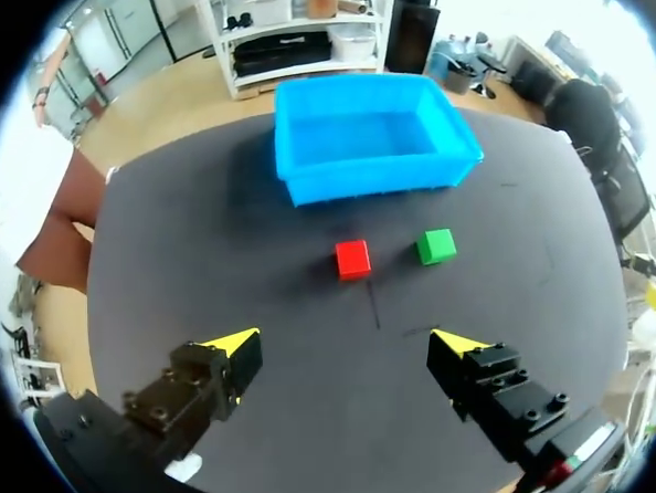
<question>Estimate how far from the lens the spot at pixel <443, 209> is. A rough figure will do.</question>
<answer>About 263 mm.</answer>
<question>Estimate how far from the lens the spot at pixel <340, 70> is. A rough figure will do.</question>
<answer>About 1415 mm.</answer>
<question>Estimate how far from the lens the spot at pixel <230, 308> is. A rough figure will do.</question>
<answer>About 236 mm.</answer>
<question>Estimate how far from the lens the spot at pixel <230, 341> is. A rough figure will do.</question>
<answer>About 92 mm.</answer>
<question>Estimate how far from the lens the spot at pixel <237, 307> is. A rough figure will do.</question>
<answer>About 236 mm.</answer>
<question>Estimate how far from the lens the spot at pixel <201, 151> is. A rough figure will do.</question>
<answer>About 316 mm.</answer>
